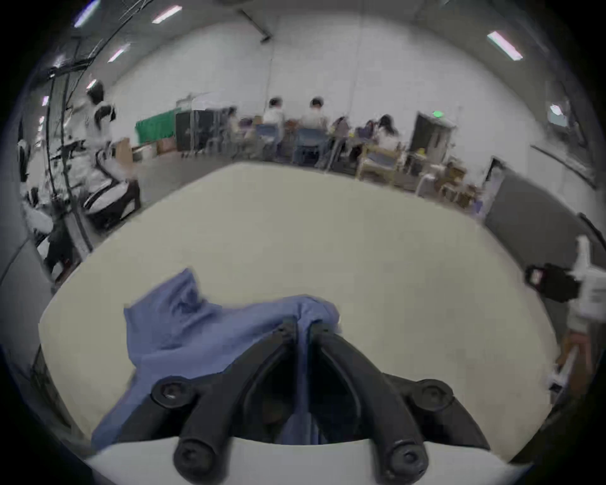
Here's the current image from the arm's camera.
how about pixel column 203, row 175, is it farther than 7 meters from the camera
nope

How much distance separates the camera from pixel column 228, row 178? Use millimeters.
Pixel column 228, row 178 sits about 949 millimeters away.

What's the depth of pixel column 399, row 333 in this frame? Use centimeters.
Roughly 28.9 centimeters from the viewpoint.

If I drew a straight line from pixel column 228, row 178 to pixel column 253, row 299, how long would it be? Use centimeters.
Around 85.7 centimeters.

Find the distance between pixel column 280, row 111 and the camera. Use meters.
Somewhere near 2.557 meters.

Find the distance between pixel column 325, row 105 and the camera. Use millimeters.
4366 millimeters or so.

